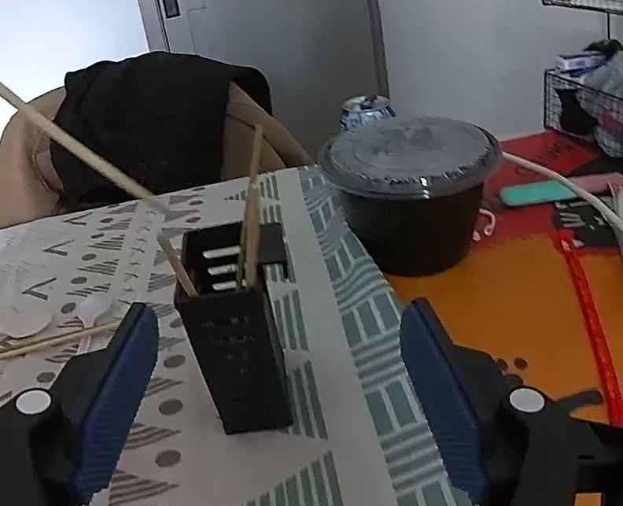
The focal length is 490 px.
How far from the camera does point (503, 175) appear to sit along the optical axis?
1.867ft

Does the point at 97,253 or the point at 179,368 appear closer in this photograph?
the point at 179,368

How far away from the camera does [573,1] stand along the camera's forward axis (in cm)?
51.7

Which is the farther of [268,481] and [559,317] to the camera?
[559,317]

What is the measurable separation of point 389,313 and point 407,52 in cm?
139.6

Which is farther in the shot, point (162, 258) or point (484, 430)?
point (162, 258)

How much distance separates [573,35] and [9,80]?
1.862 metres

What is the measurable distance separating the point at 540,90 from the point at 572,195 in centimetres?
50.7

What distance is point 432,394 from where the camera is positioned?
100 mm

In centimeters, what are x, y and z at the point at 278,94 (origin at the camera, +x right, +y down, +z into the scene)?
(-12.6, -60.9, 179.0)

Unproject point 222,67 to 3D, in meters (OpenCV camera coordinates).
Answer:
(-0.134, -0.279, 0.684)

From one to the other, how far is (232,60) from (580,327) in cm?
162.6

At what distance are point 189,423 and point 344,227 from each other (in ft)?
0.772

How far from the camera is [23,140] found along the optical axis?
0.659 m

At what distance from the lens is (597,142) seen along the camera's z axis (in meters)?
0.596

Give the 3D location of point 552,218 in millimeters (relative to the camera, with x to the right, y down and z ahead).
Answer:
(262, -30, 479)

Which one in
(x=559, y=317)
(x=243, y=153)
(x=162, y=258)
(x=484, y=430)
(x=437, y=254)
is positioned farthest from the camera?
(x=243, y=153)

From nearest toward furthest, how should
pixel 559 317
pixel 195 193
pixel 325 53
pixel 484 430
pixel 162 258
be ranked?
pixel 484 430 → pixel 559 317 → pixel 162 258 → pixel 195 193 → pixel 325 53

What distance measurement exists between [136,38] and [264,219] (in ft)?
4.568

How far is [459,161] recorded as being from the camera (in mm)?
384

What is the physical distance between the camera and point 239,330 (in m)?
0.262

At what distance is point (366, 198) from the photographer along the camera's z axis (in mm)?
396

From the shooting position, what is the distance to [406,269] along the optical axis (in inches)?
17.07
